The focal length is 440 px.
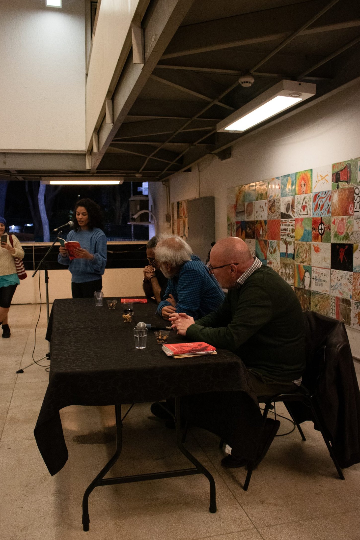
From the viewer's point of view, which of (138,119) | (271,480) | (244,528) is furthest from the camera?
(138,119)

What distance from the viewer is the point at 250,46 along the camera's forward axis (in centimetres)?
304

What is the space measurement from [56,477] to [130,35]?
9.21 ft

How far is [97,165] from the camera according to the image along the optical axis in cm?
672

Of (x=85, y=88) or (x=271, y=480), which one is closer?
(x=271, y=480)

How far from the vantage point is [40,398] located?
3.92 meters

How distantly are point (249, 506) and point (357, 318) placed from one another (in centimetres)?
171

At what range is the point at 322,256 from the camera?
3.78 metres

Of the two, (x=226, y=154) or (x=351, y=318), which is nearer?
(x=351, y=318)

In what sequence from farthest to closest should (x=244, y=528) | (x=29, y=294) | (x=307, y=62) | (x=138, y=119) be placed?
(x=29, y=294)
(x=138, y=119)
(x=307, y=62)
(x=244, y=528)

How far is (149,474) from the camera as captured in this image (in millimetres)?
2341

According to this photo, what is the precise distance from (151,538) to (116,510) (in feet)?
0.95

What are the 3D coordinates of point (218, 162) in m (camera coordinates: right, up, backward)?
(0.55, 1.54, -6.29)

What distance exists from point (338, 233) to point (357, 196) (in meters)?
0.35

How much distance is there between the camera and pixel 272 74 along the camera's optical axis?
3.50 meters

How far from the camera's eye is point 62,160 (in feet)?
22.0

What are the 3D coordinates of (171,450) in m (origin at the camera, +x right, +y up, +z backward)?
(-0.06, -1.22, -2.92)

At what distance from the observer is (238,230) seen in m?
5.49

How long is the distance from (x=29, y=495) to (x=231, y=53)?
3.15 metres

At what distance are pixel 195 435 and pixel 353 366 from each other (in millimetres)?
1259

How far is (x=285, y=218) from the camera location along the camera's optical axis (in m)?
4.37

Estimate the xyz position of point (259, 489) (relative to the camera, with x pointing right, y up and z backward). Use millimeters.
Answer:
(454, -1259, -2477)
